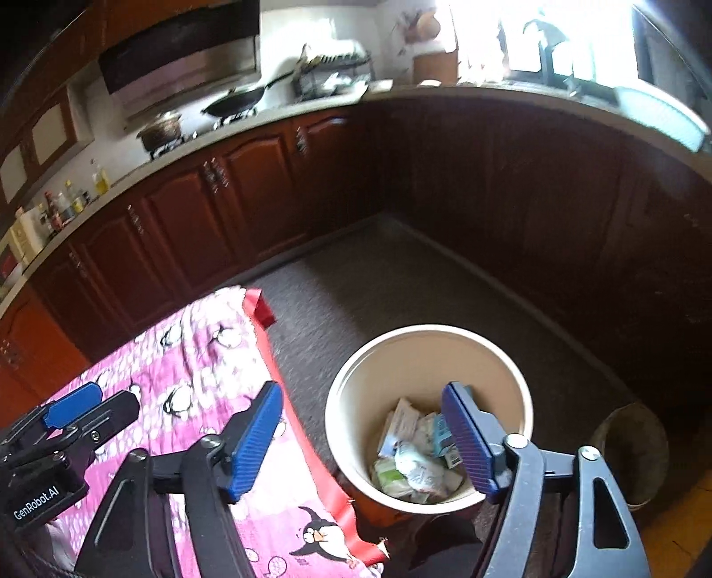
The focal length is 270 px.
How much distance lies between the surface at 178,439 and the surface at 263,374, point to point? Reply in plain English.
13.3 cm or so.

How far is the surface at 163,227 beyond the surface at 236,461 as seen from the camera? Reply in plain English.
The surface at 163,227 is 89.3 cm farther back.

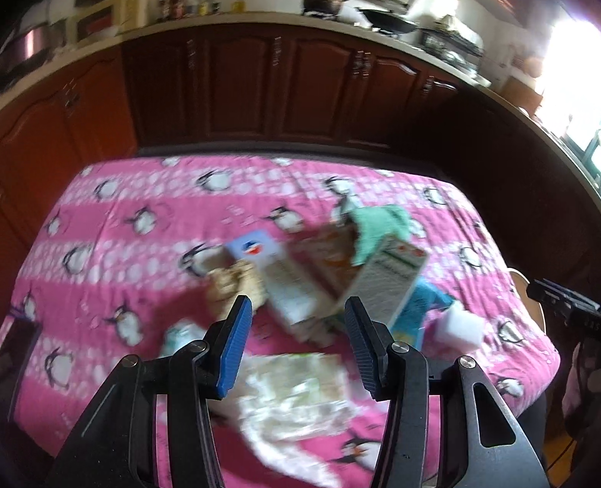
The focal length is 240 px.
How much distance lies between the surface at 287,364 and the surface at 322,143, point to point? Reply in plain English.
131.4 cm or so.

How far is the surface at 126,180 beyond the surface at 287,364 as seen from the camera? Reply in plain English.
The surface at 126,180 is 13.3 cm farther back.

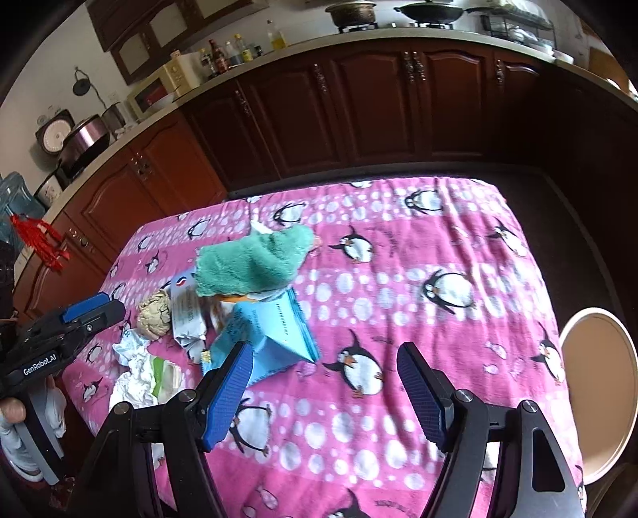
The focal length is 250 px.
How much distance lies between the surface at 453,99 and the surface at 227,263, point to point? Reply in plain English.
120.1 cm or so.

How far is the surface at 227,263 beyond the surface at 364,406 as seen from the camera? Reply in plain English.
The surface at 227,263 is 5.3 cm farther back.

